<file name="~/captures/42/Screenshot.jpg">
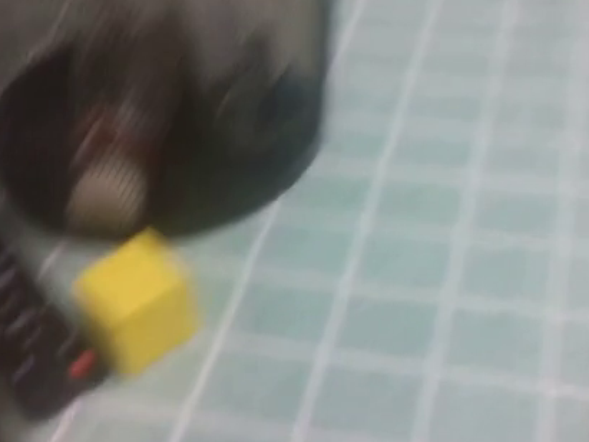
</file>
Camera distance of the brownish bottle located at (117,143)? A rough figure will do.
391 millimeters.
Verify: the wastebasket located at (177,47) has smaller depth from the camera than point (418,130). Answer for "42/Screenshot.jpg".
Yep.
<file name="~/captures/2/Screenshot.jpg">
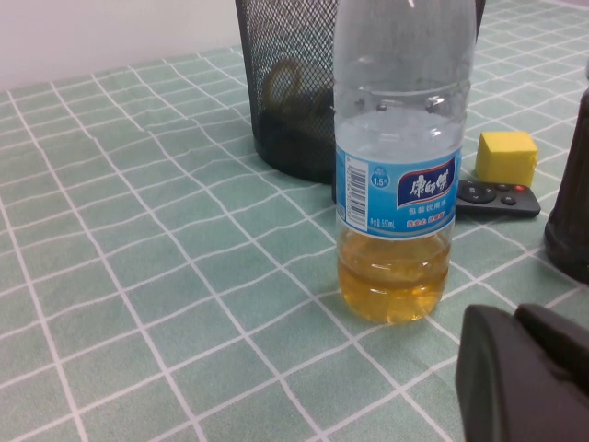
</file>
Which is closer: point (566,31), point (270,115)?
Point (270,115).
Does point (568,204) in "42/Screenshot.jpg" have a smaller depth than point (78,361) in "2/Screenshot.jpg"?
Nope.
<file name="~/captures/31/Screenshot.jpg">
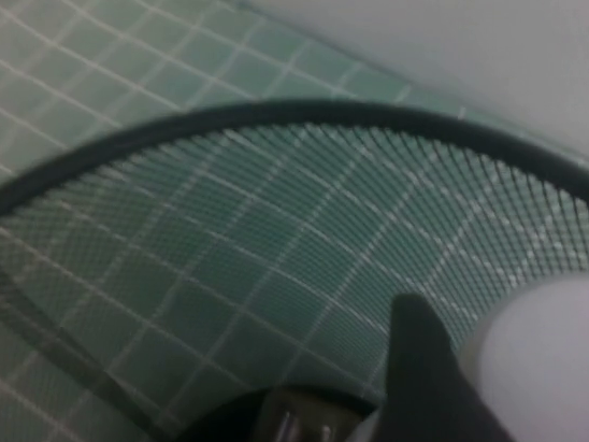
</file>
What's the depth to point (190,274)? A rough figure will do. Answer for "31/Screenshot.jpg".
488 millimeters.
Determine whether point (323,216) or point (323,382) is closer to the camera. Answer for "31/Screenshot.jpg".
Point (323,382).
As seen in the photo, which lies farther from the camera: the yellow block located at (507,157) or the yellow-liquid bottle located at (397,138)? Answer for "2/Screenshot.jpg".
The yellow block.
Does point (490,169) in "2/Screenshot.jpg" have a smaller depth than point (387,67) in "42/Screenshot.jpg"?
Yep.
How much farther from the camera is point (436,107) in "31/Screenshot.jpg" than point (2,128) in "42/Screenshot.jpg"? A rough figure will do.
137 millimeters.
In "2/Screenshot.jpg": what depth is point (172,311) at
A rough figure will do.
334 millimeters.
